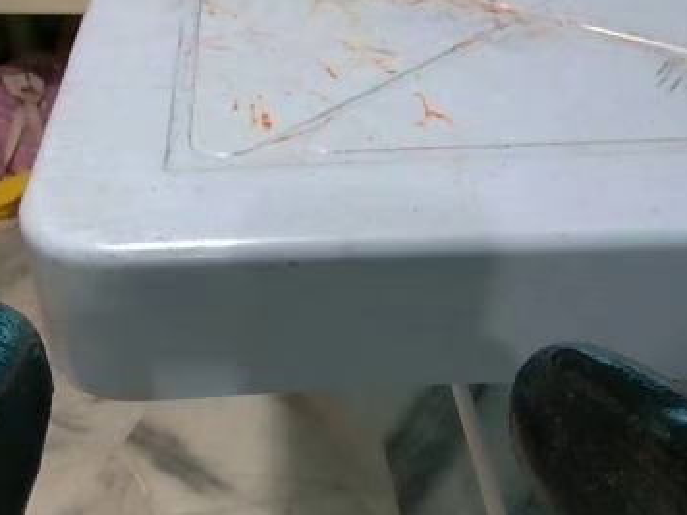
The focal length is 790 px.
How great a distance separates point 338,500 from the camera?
3.127 feet

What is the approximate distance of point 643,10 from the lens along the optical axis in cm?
24.7

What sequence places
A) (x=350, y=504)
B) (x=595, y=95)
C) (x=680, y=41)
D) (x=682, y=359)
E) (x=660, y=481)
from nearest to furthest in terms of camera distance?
(x=660, y=481), (x=682, y=359), (x=595, y=95), (x=680, y=41), (x=350, y=504)

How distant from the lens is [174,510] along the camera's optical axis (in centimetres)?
92.8

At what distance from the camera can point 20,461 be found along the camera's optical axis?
0.083 m

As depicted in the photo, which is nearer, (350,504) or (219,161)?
(219,161)

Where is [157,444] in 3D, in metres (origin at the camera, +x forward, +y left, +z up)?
(1.002, 0.247, -0.250)

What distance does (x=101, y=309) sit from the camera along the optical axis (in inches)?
6.35

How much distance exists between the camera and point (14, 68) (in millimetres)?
1433

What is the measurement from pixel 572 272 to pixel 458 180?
0.031 meters

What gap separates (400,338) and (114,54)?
11.5 centimetres

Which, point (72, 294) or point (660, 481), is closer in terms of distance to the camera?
point (660, 481)

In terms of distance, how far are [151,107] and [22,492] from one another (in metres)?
0.130

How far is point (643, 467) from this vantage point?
0.079m

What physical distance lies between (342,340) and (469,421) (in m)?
0.746

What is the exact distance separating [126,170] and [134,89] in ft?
0.122

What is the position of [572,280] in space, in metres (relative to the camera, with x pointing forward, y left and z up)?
(0.169, -0.047, -0.005)

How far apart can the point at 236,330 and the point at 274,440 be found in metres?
0.884

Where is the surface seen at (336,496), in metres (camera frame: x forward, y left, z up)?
(0.958, 0.008, -0.300)

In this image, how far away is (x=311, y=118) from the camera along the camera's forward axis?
0.636 ft

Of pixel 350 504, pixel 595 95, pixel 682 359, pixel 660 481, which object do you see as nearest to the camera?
pixel 660 481

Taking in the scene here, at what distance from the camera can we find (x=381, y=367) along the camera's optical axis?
0.178 metres
